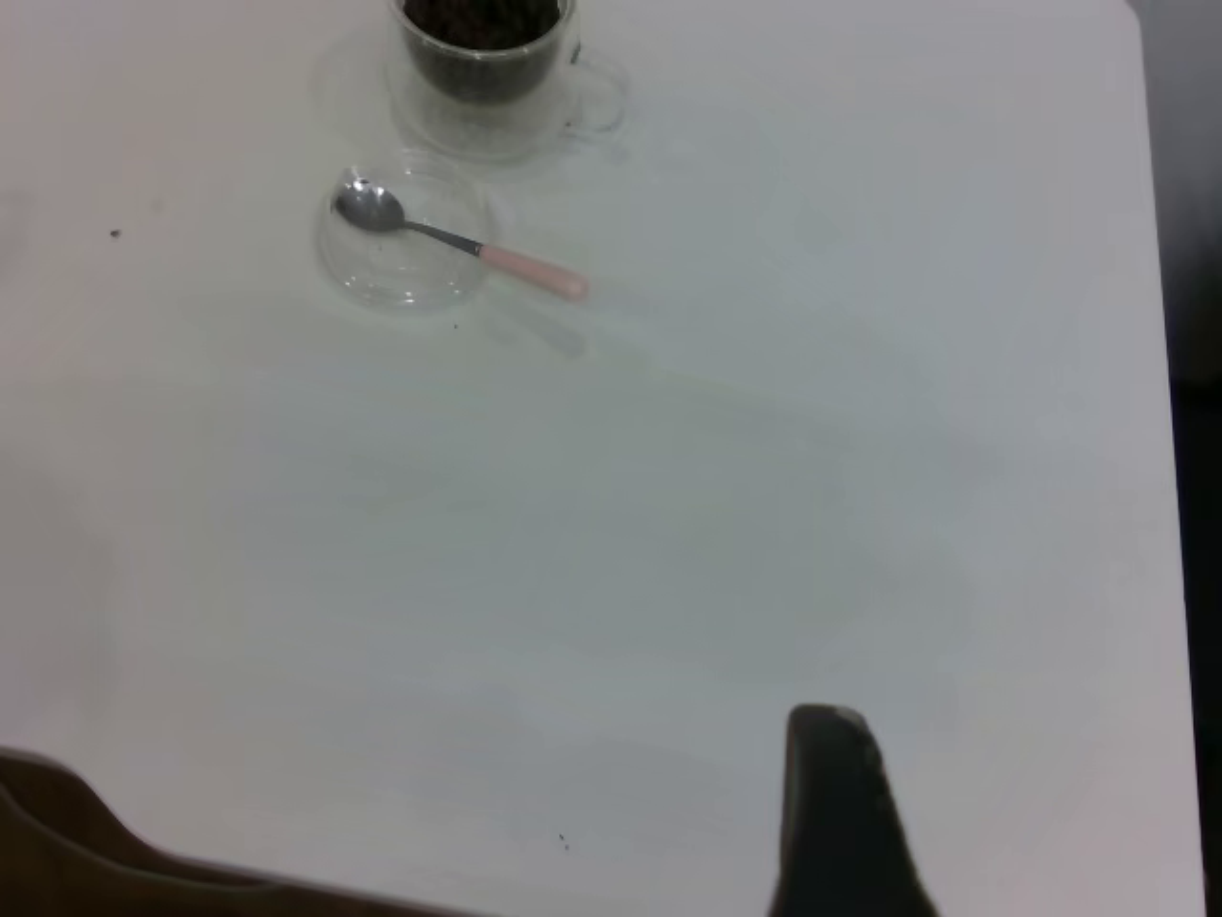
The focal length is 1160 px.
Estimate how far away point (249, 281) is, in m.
0.549
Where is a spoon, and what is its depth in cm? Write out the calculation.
Location: (367, 205)
Endpoints: (338, 192), (576, 301)
Size in pixels = sqrt((576 - 338)**2 + (301 - 192)**2) = 262 px
Physical size ~ 12.9 cm
Distance from the camera = focal length * physical size / size in pixels = 1160 * 12.9 / 262 = 57.1 cm
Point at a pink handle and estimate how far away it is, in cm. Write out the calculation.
Location: (545, 276)
Endpoints: (482, 250), (587, 292)
Size in pixels = sqrt((587 - 482)**2 + (292 - 250)**2) = 113 px
Physical size ~ 5.6 cm
Distance from the camera = focal length * physical size / size in pixels = 1160 * 5.6 / 113 = 57.5 cm
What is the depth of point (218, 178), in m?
0.576
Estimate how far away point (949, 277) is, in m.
0.591
